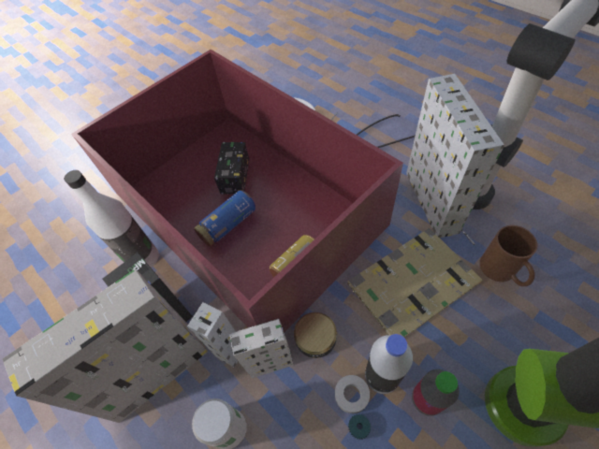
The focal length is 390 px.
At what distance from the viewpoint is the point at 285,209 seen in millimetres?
977

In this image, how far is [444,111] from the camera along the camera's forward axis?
73.8cm

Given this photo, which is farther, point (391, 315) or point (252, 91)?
point (252, 91)

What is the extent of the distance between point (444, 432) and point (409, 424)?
6.0 cm

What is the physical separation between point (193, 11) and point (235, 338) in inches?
55.14

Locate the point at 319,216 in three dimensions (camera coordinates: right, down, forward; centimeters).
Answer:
(4.9, -2.0, 95.7)

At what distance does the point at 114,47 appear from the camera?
56.75 inches

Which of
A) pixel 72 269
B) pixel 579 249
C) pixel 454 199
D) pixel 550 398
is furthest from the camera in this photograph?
pixel 72 269

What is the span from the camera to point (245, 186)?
1026mm

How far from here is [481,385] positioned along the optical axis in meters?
0.725

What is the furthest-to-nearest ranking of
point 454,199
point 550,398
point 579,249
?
point 579,249 > point 454,199 > point 550,398

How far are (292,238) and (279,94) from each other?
1.094ft

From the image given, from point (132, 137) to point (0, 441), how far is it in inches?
26.94

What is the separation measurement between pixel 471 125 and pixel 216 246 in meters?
0.602

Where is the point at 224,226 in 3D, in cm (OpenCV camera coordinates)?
(-17.5, 0.5, 90.6)

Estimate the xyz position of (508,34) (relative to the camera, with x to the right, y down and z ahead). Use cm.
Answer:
(70.0, -63.7, 130.5)

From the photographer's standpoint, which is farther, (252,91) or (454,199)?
(252,91)

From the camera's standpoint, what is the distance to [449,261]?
2.806 ft

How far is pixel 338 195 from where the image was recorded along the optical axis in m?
0.988

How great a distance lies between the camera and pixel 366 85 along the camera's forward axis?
1.216 metres

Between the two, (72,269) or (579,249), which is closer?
(579,249)

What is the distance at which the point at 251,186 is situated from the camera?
40.34 inches

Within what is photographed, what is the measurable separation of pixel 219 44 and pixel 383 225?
3.126 feet
